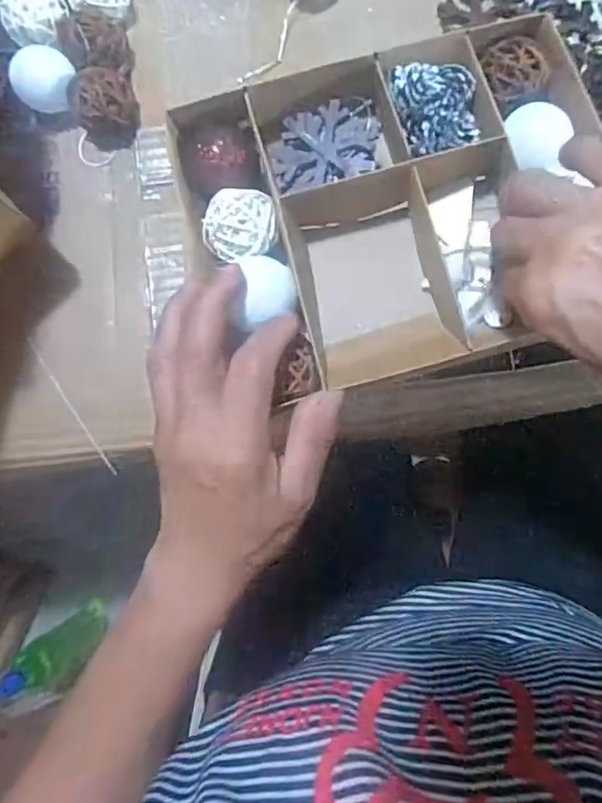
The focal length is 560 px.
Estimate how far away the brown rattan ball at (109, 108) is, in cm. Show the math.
Edge pixels: (104, 67), (104, 150)
Real size ≈ 5.3 cm
Apparent size = 150 - 67 = 83 px
Depth = focal length × real size / apparent size = 560 × 5.3 / 83 = 35.8 cm
